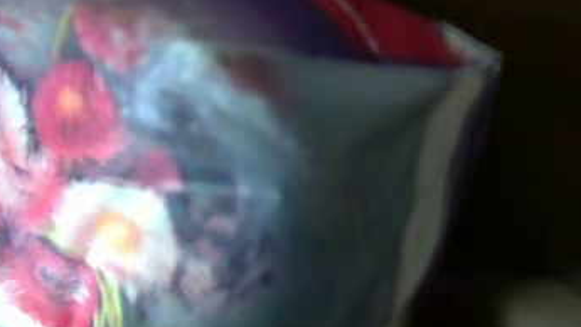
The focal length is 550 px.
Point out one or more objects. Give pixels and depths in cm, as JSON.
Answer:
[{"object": "packet", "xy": [164, 204], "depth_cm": 5.8}]

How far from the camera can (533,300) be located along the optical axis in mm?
87

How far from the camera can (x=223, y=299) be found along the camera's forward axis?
0.06 metres

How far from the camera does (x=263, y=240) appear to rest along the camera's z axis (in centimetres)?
5.5

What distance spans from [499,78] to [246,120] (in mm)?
47

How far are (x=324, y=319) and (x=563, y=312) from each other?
0.04m

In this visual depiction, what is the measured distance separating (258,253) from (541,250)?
0.05 metres

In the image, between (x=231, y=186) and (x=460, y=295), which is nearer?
(x=231, y=186)

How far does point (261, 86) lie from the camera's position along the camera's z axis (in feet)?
0.18

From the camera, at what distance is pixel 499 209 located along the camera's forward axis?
0.09 meters

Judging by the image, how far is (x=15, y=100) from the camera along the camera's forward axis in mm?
70

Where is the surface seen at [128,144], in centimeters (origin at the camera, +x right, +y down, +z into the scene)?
(-1.8, -0.2, 6.0)

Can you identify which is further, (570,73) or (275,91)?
(570,73)

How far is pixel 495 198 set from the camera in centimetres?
8.8

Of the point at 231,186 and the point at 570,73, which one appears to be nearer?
the point at 231,186

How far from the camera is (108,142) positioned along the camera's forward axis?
0.06 m

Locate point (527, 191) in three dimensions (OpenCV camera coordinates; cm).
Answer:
(3.5, 0.4, 8.5)

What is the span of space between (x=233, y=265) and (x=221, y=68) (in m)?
0.02
